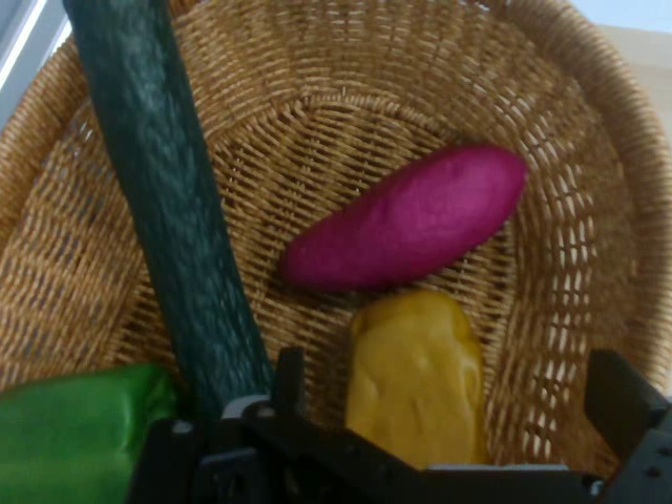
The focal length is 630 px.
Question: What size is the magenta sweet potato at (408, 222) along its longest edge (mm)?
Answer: ~108 millimeters

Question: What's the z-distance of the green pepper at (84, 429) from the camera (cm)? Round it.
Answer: ~24 centimeters

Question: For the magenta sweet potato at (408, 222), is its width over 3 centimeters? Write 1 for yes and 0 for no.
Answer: 1

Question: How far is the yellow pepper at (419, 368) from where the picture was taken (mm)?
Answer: ~238 millimeters

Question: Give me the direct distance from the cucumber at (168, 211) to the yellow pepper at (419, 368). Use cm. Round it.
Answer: ~11 centimeters

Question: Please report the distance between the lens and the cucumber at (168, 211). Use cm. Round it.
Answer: ~23 centimeters

